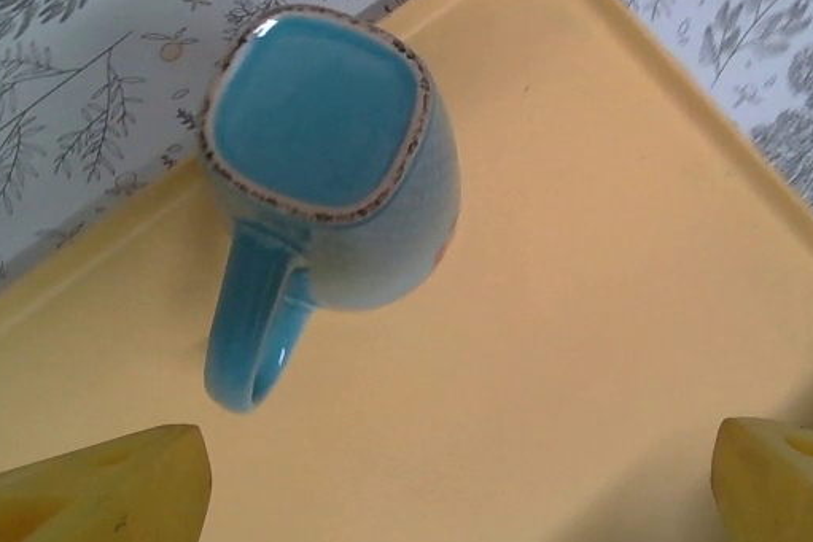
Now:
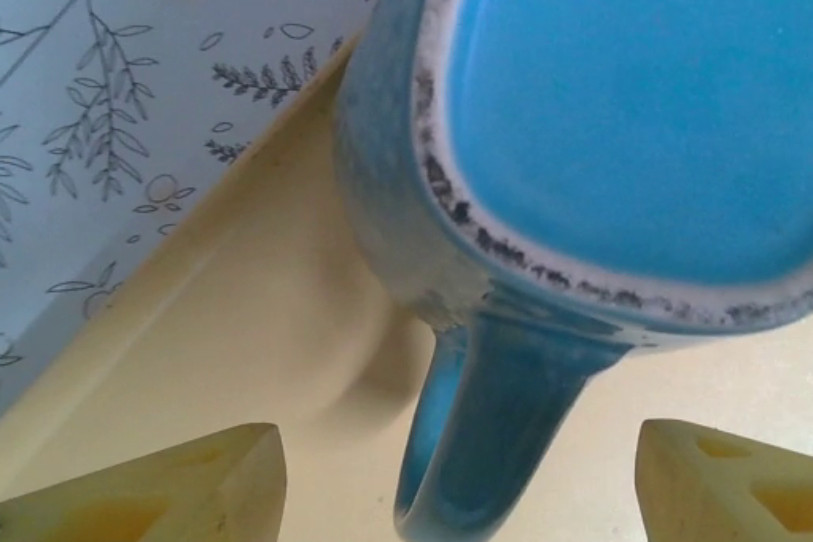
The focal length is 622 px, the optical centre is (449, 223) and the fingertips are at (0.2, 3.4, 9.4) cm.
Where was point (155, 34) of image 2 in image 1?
[146, 84]
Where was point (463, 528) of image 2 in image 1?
[238, 372]
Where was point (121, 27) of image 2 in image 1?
[125, 77]
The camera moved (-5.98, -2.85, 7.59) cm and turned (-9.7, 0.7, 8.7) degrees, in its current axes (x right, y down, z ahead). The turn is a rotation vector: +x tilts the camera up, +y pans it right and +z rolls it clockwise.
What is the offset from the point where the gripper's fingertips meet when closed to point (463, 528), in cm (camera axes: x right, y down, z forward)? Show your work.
Same point in image 1: (238, 372)
Lens distortion: small
With the camera's turn undone = (238, 372) rotated by (9.7, -0.7, -8.7) degrees = (252, 294)
Shift in y = 294 - 528 = -234 px
Pixels from centre = 294 - 223 = 71 px
Depth = (focal length * move down - pixels from centre * move ahead) / shift = (622 * (-2.85) - 71 * 7.59) / (-234) = (-1772.7 - 538.89) / (-234) = -2311.59 / (-234) = 9.9 cm
Right of the camera = (x - centre x) * depth / focal length = (463 - 449) * 9.9 / 622 = 0.2 cm
Down from the camera = (y - centre y) * depth / focal length = (528 - 223) * 9.9 / 622 = 4.9 cm
Offset = (right, down, depth) - fingertips = (0.2, 4.9, 9.9) - (0.2, 3.4, 9.4) = (0.0, 1.5, 0.5) cm
Between the fingers? maybe
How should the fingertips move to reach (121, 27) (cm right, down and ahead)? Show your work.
Same point in image 1: (125, 77)
Lens distortion: small
With the camera's turn undone = (125, 77) rotated by (9.7, -0.7, -8.7) degrees = (71, 15)
Shift in x = 71 - 121 = -50 px
Pixels from centre = 71 - 449 = -378 px
Depth = (focal length * move right - pixels from centre * move ahead) / shift = (622 * (-5.98) - (-378) * 7.59) / (-50) = (-3719.56 - (-2869.02)) / (-50) = -850.54 / (-50) = 17.0 cm
Right of the camera = (x - centre x) * depth / focal length = (121 - 449) * 17.0 / 622 = -9.0 cm
Down from the camera = (y - centre y) * depth / focal length = (27 - 223) * 17.0 / 622 = -5.4 cm
Offset = (right, down, depth) - fingertips = (-9.0, -5.4, 17.0) - (0.2, 3.4, 9.4) = (-9.2, -8.8, 7.6) cm
Between the fingers? no
